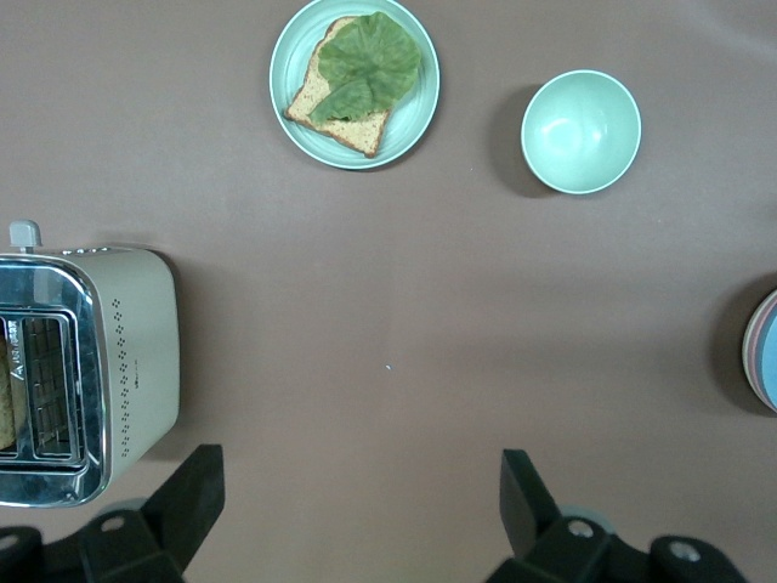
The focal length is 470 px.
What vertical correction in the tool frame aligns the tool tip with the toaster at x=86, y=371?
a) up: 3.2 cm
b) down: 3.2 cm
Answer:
b
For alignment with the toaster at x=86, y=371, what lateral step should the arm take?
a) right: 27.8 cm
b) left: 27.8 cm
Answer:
b
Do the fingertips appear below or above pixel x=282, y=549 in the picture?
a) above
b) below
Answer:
a
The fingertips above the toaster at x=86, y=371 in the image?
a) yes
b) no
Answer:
b
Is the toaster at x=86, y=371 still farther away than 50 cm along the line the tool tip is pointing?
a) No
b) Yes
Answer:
a
